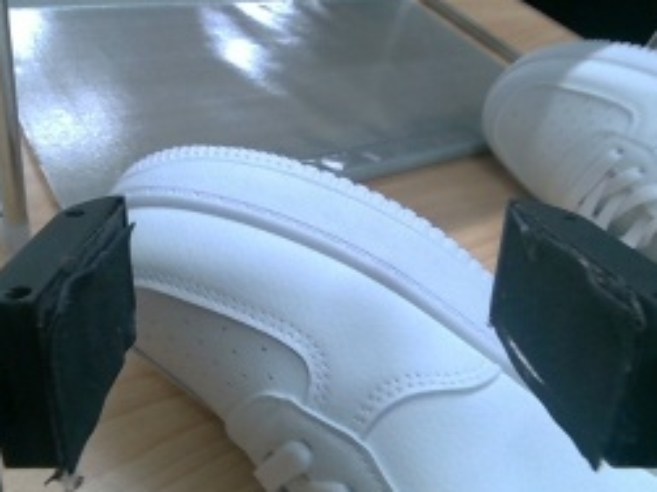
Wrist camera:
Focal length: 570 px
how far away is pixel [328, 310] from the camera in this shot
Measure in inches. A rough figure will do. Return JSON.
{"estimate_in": 6}
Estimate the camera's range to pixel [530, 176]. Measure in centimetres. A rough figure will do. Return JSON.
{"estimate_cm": 38}
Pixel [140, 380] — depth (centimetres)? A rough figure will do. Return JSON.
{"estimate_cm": 23}
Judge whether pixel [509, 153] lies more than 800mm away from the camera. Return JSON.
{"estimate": false}
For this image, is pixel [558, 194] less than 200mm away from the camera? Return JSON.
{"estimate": false}
